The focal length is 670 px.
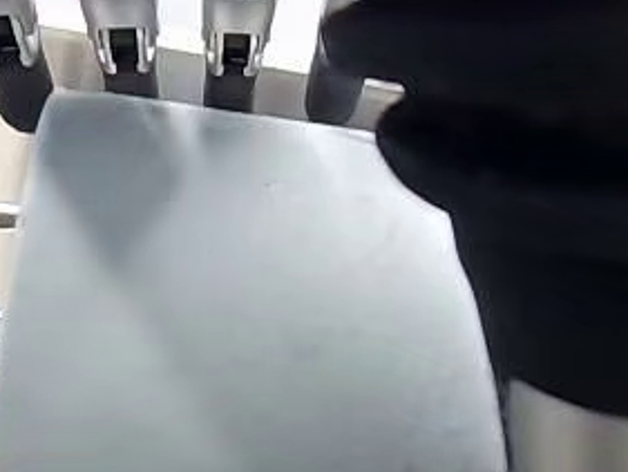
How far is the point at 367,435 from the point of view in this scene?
12.0cm

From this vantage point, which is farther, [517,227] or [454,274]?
[454,274]

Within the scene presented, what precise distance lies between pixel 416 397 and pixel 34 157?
3.24 inches

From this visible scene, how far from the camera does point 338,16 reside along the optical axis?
0.06 meters

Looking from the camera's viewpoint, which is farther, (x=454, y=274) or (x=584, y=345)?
(x=454, y=274)

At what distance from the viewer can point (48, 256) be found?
117mm

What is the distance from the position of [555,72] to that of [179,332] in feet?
0.27

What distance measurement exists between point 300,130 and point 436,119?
0.07 meters

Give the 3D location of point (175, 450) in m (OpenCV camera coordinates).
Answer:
(-0.023, 0.035, 0.112)

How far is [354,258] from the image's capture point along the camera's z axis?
4.80 inches

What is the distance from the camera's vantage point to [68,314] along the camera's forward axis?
114mm

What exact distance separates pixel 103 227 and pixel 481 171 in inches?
3.13

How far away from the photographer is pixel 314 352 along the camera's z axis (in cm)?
12.0

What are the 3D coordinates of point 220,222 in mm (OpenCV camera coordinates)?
(-17, -3, 120)

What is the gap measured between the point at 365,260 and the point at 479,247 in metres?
0.06

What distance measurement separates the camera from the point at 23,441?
107mm

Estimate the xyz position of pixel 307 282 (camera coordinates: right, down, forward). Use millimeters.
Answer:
(-1, 8, 120)

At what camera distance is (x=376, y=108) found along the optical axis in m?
0.20

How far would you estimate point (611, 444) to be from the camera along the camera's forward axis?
0.232 ft
